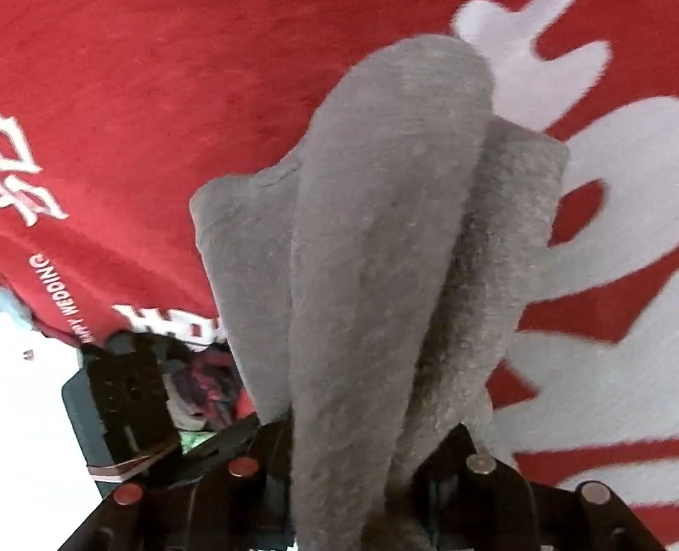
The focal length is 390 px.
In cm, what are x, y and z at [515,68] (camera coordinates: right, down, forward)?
(8.0, -9.8, 14.8)

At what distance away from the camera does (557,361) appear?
138 mm

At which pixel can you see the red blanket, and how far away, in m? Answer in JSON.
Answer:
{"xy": [148, 23], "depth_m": 0.157}

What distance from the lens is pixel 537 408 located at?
145mm

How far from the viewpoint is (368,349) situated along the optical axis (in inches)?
3.09

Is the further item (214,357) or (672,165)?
(214,357)

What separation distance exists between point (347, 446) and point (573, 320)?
106mm

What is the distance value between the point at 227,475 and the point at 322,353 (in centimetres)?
3.8

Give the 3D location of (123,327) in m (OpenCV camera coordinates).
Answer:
(-0.461, 0.106, 0.730)

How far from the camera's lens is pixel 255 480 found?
81 millimetres

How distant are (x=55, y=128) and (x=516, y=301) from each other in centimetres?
32.0

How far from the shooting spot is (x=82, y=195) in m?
0.31

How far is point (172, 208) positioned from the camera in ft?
1.02

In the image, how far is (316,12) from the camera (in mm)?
156

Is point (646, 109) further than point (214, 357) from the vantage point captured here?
No

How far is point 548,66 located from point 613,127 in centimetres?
4.4

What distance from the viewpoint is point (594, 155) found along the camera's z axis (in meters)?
0.12

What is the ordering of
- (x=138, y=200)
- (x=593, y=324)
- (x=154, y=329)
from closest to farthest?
(x=593, y=324)
(x=138, y=200)
(x=154, y=329)
